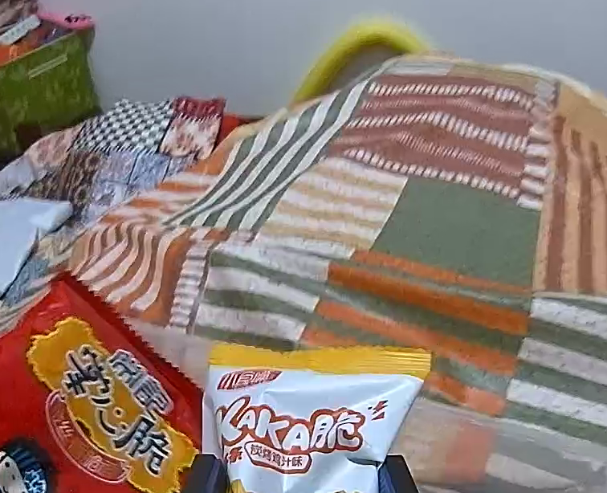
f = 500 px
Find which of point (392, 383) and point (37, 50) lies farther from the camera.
Point (37, 50)
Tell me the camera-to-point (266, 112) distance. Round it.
1.6 m
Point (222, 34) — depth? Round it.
1.5 m
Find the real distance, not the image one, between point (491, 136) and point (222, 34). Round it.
1.2 m
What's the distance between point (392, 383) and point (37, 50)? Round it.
1.6 m
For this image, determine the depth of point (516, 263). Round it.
0.3 m
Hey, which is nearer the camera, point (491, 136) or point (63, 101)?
Point (491, 136)
